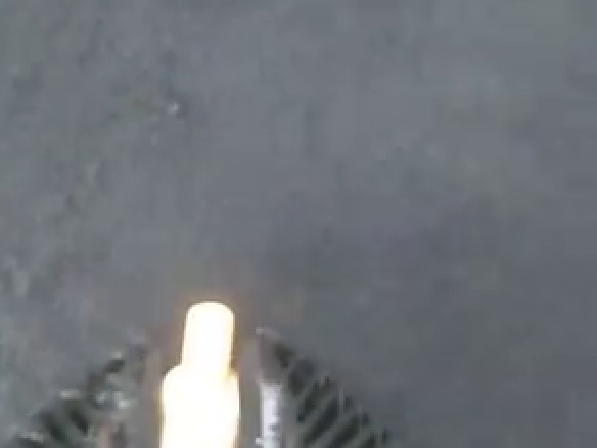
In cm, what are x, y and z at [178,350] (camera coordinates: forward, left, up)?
(13.8, 1.8, -1.9)

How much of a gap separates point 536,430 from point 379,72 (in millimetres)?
65

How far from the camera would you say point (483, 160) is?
139mm

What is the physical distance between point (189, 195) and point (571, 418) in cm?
7.3

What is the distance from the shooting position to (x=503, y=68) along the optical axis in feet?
0.444

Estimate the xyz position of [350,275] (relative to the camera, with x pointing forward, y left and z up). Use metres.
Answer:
(0.140, -0.008, -0.008)

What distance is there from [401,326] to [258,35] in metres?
0.049

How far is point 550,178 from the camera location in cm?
14.1

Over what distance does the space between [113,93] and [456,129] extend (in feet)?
0.163

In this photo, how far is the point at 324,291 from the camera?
140 mm

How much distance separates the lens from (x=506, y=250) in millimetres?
143

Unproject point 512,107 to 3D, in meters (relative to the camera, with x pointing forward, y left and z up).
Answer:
(0.137, -0.031, 0.017)

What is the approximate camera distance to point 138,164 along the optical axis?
0.130m

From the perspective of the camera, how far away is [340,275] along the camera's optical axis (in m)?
0.140

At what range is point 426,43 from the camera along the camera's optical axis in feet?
0.435

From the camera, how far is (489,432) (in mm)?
151

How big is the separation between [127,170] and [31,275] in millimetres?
21

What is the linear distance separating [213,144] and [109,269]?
2.4 centimetres
